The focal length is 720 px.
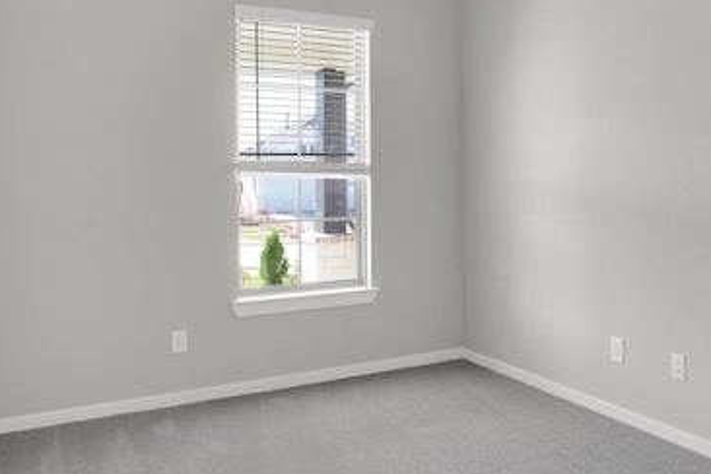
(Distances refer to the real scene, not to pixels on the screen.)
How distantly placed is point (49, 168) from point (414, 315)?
7.39 feet

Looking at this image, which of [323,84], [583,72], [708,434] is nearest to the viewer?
[708,434]

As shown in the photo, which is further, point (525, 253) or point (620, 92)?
point (525, 253)

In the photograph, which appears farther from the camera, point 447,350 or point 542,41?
point 447,350

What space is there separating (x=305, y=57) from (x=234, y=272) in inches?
52.7

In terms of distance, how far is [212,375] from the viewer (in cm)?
409

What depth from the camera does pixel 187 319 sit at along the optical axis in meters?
4.01

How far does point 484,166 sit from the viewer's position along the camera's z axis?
4490 millimetres

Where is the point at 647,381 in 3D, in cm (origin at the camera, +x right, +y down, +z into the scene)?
(140, 69, 329)

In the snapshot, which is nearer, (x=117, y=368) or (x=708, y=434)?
(x=708, y=434)

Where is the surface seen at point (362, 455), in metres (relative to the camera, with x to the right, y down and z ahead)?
(0.04, 0.96, 3.17)

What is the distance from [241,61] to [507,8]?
1590mm

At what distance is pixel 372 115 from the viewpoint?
14.6ft

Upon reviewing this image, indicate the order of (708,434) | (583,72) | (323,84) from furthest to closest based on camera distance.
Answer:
1. (323,84)
2. (583,72)
3. (708,434)

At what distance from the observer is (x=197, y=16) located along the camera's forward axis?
3968 mm

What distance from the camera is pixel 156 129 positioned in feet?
12.8

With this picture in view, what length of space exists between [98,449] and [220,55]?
2102 mm

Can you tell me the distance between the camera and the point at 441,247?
467 centimetres

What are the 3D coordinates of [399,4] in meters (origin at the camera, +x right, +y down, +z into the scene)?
(0.28, -1.45, 4.48)

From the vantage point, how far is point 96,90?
3784 millimetres

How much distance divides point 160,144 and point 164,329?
982 mm

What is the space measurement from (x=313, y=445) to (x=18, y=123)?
2.10m

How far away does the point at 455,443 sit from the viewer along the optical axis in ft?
10.7
